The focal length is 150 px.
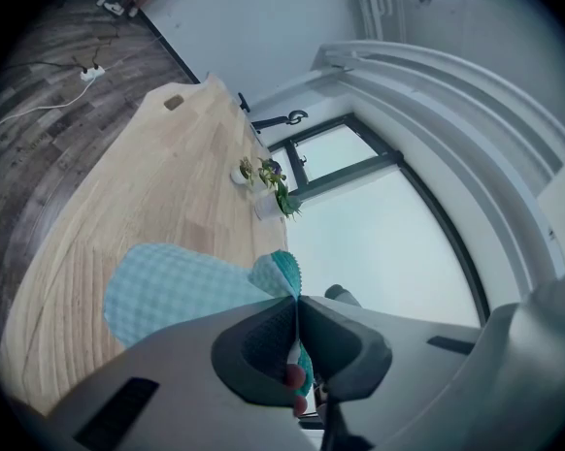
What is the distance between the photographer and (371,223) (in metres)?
0.960

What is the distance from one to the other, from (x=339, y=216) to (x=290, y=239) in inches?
16.94

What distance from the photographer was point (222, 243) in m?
0.330

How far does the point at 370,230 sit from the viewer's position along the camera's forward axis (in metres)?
0.947

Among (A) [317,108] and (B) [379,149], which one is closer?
(B) [379,149]

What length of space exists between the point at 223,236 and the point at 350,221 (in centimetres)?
95.8

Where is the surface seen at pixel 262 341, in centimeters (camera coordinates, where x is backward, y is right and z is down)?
(-6.8, -1.2, 6.4)

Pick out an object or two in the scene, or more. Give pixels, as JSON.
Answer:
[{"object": "pencil pouch", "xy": [180, 293]}, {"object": "table", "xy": [144, 184]}]

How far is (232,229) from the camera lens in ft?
1.264

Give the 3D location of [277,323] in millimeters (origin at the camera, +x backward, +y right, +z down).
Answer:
(-81, -4, 61)

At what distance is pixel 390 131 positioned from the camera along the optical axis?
95.2 cm

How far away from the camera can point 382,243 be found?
2.868ft

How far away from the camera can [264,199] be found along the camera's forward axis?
0.535 metres

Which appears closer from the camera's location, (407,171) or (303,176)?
(407,171)

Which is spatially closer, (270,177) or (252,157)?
(270,177)

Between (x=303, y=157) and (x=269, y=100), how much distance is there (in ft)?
3.623

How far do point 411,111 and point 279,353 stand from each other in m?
1.665

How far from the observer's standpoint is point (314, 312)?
0.279 feet
